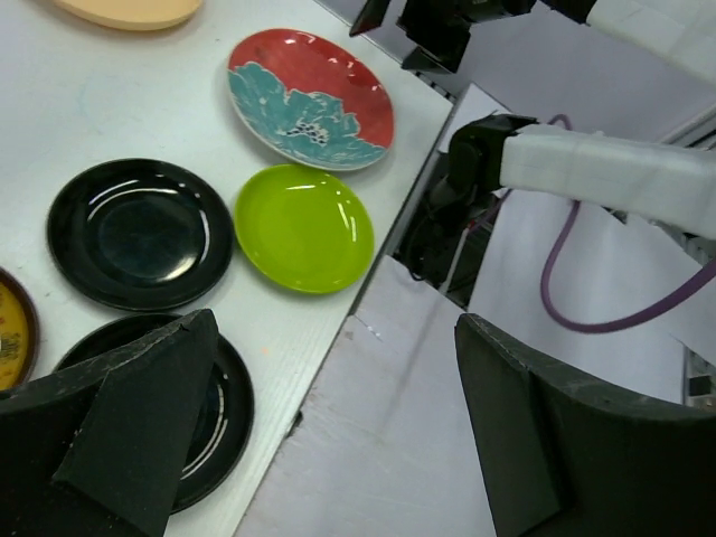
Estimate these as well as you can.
Q1. Now find how far the surface at [421, 402] is from the surface at [589, 281].
A1. ~14.4 inches

Q2. Distance of the surface at [580, 90] relative to the surface at [493, 460]?
A2. ~28.4 inches

Q3. What distance separates the surface at [580, 90] from the camera?
A3. ~26.3 inches

Q4. I'm trying to figure out if the surface at [493, 460] or the surface at [461, 115] is closer to the camera. Which?
A4. the surface at [493, 460]

Q5. How far are the surface at [461, 115] and the surface at [251, 385] from each other?
A5. ~20.3 inches

